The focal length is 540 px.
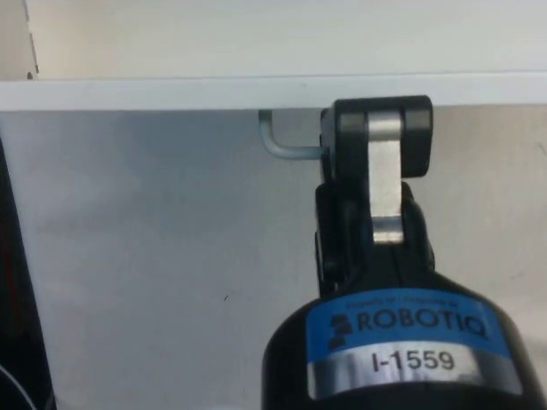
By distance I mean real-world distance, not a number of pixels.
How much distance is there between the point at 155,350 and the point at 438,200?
0.360m

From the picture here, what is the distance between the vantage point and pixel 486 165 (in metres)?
0.515

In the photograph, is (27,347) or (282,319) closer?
(282,319)

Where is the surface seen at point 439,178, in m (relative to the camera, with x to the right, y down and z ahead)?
(0.160, -0.025, 0.525)

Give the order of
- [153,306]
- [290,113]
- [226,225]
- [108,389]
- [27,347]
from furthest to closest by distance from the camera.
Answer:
[27,347], [108,389], [153,306], [226,225], [290,113]

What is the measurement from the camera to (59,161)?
0.572m

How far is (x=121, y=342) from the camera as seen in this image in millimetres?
634

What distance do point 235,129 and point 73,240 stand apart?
226 millimetres

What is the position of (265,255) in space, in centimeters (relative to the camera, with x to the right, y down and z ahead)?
(-0.9, 5.4, 57.5)

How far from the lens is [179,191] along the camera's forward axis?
56.5 centimetres

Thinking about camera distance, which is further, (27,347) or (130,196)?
(27,347)

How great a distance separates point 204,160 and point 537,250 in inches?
13.46

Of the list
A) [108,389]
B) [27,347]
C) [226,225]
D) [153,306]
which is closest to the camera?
[226,225]

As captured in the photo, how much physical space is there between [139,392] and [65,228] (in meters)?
0.220

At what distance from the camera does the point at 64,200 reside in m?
0.586

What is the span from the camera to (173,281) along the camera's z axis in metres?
0.600

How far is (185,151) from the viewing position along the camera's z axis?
55.1cm

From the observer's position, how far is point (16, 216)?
1.964 ft

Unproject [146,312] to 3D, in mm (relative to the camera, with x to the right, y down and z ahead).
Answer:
(-145, 123, 617)

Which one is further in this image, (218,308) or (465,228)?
(218,308)

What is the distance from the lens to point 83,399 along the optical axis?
26.34 inches

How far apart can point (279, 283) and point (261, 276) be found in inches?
0.82

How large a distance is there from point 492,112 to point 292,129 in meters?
0.185
